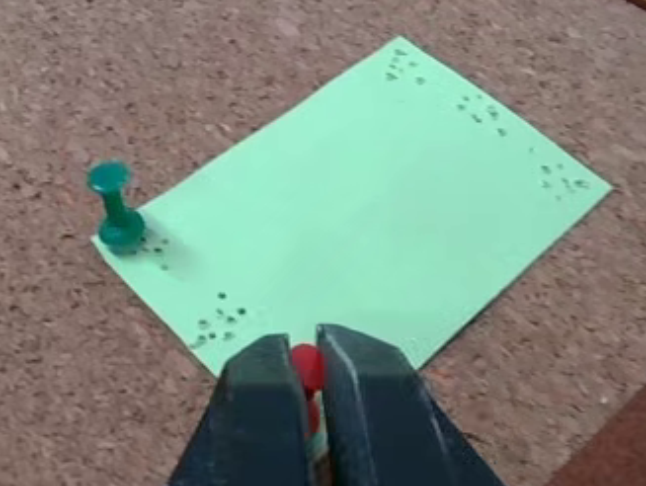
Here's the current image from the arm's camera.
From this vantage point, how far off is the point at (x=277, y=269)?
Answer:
12.6 centimeters
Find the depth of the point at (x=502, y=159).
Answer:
14.6 centimeters
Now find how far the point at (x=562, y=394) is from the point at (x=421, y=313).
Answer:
2.3 centimeters
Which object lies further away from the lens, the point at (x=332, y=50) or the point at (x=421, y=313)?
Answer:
the point at (x=332, y=50)
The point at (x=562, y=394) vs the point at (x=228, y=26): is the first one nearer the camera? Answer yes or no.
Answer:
yes
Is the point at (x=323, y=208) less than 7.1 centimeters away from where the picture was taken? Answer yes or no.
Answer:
no
